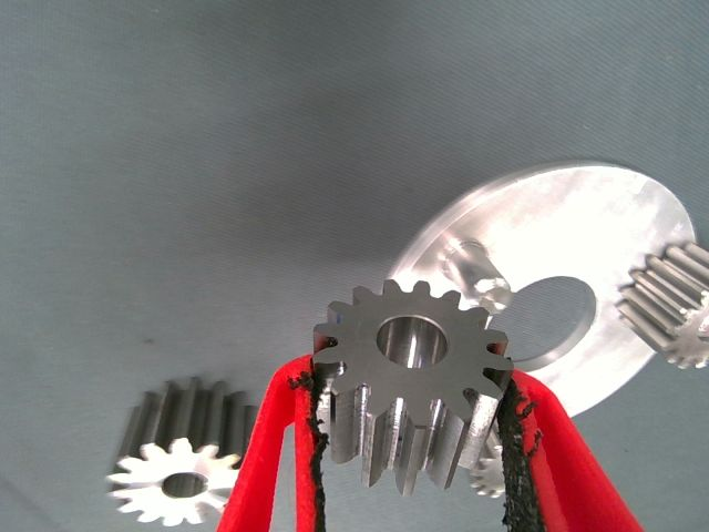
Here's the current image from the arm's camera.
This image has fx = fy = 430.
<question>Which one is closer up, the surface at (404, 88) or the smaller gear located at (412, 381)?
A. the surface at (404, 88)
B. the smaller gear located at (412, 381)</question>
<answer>B.</answer>
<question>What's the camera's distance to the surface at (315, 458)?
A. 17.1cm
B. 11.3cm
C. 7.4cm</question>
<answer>C.</answer>
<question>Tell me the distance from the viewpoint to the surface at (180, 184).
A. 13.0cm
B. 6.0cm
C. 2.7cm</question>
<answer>A.</answer>
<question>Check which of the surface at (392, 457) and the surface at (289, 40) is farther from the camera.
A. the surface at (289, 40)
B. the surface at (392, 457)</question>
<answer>A.</answer>
